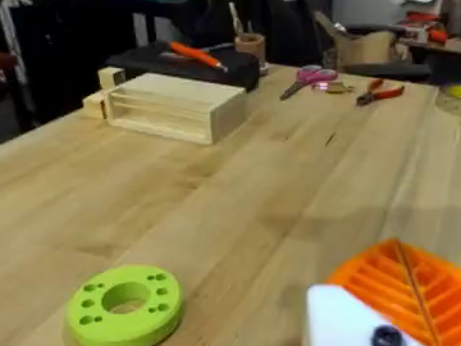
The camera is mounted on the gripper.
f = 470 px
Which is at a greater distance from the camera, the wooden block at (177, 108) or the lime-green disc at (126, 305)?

Out of the wooden block at (177, 108) and the lime-green disc at (126, 305), the one further from the camera is the wooden block.

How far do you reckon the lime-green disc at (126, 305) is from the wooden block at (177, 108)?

A straight line from the lime-green disc at (126, 305) to the wooden block at (177, 108) would be 375 mm long.

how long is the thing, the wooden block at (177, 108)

At its longest, the wooden block at (177, 108) measures roughly 210 mm.

